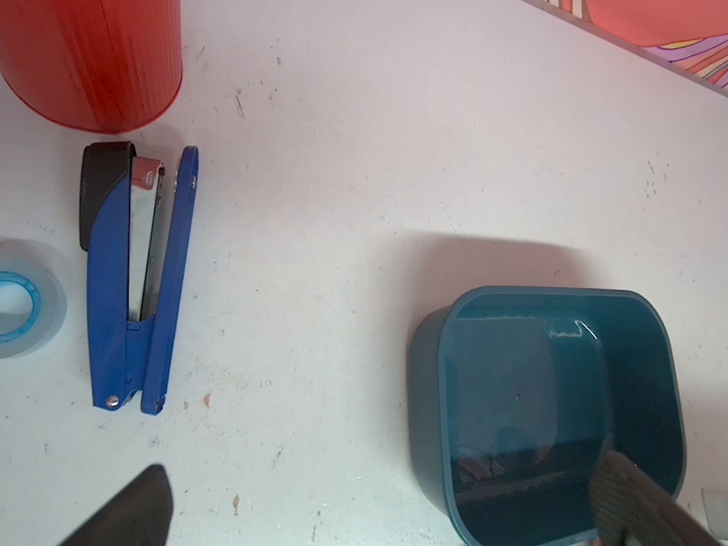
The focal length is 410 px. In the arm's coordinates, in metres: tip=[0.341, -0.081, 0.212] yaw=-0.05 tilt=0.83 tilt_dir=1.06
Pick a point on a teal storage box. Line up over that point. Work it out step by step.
Teal storage box: at (542, 371)
Where the gripper would land: (236, 412)
Error right in the image ≈ 0.269 m
Error up in the image ≈ 0.023 m
Image right, in the arm's axes = (cos(yaw), sin(yaw)) = (cos(-0.05), sin(-0.05)) = (0.999, -0.050)
Image up, in the arm's axes = (-sin(yaw), cos(yaw)) = (0.050, 0.999)
Move = error right × image right + error up × image up = 0.269 × (0.999, -0.050) + 0.023 × (0.050, 0.999) = (0.270, 0.010) m
Target = tip + move = (0.341, -0.081) + (0.270, 0.010) = (0.611, -0.071) m
Length of the move = √(0.270² + 0.010²) = 0.270 m
Lined up before moving (within 0.02 m)? 0.270 ≥ 0.02, so no
